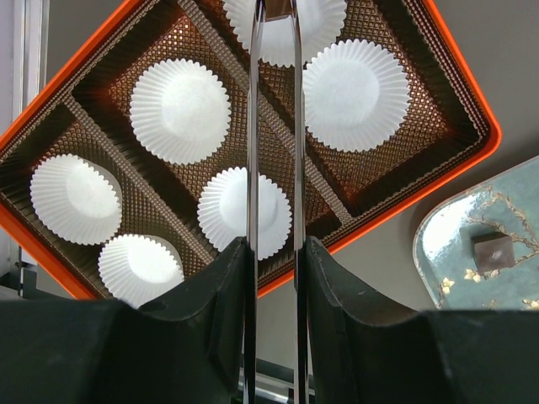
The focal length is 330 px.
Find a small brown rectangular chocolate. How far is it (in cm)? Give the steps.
Location: (493, 247)
Opposite edges: (489, 233), (497, 268)
Span in pixels = sqrt((497 - 489)**2 + (268 - 233)**2) = 36 px
Physical span ~ 2.8 cm
Depth = focal length * physical span / span in pixels = 330 * 2.8 / 36 = 25.7 cm
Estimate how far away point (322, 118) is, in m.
0.226
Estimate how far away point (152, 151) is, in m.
0.240
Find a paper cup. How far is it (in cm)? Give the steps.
Location: (180, 111)
Opposite edges: (180, 60), (180, 163)
Span in pixels = 163 - 60 = 103 px
Physical span ~ 7.1 cm
Depth = focal length * physical span / span in pixels = 330 * 7.1 / 103 = 22.7 cm
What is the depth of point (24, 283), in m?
0.363
